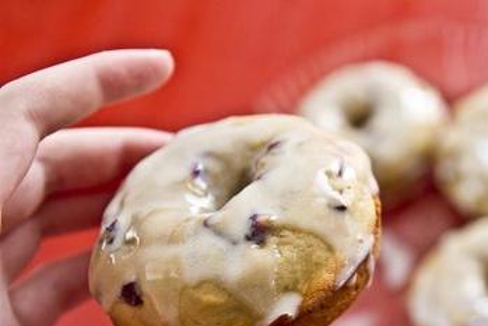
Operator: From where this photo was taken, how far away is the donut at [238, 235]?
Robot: The donut at [238, 235] lies at roughly 37.4 cm from the camera.
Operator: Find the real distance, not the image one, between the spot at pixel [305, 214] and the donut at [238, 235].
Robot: Between the spot at pixel [305, 214] and the donut at [238, 235], the distance is 1.8 cm.
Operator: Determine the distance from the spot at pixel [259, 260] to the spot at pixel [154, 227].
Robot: The spot at pixel [154, 227] lies at a distance from the spot at pixel [259, 260] of about 3.1 cm.
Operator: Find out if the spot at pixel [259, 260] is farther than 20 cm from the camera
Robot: yep
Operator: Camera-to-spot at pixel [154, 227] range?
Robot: Looking through the camera, the spot at pixel [154, 227] is about 38.3 cm away.
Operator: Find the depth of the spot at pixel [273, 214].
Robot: From where the picture was taken, the spot at pixel [273, 214] is about 37.5 cm away.
